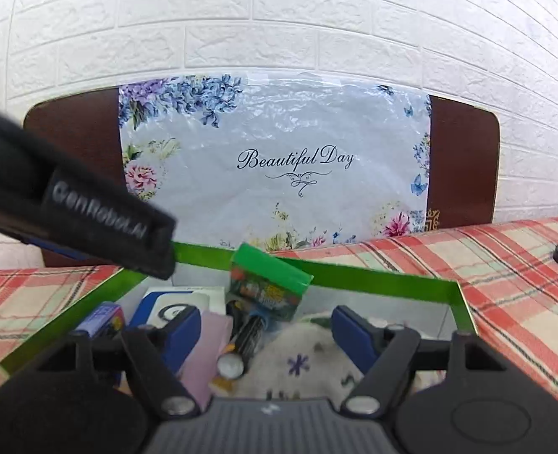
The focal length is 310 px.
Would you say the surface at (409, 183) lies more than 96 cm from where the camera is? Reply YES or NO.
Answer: NO
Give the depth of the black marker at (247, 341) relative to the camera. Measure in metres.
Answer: 0.167 m
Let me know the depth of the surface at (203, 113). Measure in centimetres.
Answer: 37.7 cm
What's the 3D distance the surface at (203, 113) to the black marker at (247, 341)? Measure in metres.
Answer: 0.308 m
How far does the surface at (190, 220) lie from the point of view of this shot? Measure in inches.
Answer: 16.4 in
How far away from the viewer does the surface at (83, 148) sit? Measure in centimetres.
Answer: 35.3 cm
